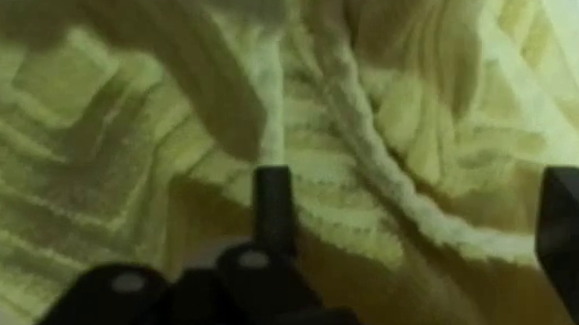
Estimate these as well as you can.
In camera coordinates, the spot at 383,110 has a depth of 18 cm.
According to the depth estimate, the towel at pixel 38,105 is 18 cm from the camera.
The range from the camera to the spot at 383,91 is 18 cm.
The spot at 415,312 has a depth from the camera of 18 cm.
